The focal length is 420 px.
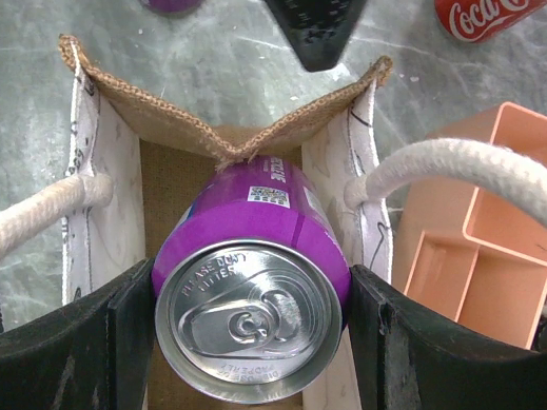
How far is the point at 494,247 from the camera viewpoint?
0.780 ft

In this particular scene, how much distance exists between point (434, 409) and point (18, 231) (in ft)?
0.358

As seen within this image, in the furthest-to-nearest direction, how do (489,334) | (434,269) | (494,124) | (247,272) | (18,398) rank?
(434,269) → (489,334) → (494,124) → (247,272) → (18,398)

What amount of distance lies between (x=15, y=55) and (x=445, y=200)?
30.9cm

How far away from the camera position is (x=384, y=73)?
17.5 cm

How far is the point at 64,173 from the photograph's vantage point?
29.3 centimetres

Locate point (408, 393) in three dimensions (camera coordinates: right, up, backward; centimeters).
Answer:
(2.8, -3.9, -8.4)

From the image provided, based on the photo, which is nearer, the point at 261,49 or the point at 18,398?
the point at 18,398

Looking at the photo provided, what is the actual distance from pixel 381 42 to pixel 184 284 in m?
0.280

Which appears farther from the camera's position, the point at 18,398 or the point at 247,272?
the point at 247,272

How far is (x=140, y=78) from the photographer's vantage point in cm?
30.1

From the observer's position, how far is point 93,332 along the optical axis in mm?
82

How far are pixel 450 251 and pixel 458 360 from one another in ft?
0.821

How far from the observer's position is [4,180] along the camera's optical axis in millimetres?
287

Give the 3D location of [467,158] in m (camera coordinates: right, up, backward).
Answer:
(0.043, 0.010, -0.091)

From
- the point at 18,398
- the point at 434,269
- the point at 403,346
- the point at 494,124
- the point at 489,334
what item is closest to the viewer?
the point at 18,398

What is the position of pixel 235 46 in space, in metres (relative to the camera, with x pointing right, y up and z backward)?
(-0.028, 0.117, -0.310)

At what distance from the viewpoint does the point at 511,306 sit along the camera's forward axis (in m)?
0.263

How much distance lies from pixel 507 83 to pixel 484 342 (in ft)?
1.073

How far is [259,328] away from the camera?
0.372ft

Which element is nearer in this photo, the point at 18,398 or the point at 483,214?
the point at 18,398

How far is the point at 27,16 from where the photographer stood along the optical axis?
0.292 m

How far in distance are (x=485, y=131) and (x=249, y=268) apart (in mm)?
201
